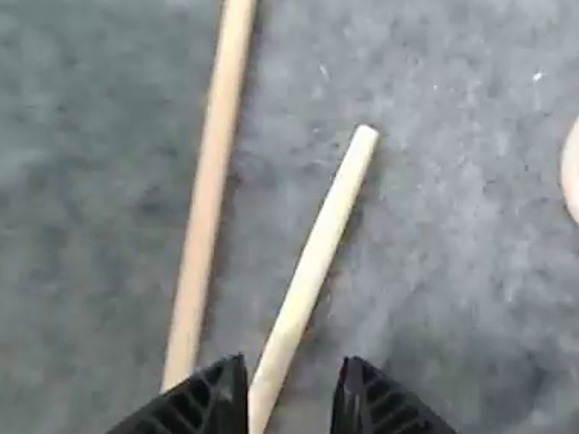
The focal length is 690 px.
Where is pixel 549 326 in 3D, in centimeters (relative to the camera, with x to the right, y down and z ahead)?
(5.4, 2.3, 14.2)

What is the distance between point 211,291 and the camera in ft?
0.521

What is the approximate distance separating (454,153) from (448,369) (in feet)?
0.157

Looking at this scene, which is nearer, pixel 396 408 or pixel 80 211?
pixel 396 408

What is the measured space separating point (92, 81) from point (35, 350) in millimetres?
67

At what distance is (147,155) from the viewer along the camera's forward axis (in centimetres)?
16.9

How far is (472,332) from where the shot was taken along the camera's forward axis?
0.474ft

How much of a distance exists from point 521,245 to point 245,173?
0.064 m

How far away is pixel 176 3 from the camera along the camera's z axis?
6.89 inches

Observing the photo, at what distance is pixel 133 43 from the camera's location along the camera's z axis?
0.175 m

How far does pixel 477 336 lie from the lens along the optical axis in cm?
14.4

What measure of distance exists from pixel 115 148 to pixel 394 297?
3.01 inches

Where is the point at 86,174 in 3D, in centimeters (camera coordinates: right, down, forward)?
(-4.9, -1.0, 17.0)

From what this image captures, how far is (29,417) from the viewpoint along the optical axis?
0.157 meters

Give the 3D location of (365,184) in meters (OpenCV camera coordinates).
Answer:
(0.017, -0.007, 0.158)

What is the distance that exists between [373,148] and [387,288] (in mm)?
32

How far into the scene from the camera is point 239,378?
12.1cm

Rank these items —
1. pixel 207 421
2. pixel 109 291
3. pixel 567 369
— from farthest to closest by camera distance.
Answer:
pixel 109 291 > pixel 567 369 > pixel 207 421

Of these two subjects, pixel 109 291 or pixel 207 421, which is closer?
pixel 207 421

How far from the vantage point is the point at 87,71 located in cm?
17.5

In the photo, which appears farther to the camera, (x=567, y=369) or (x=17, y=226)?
(x=17, y=226)

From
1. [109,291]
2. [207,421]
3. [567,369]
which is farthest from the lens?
[109,291]

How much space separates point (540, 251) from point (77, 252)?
105 mm
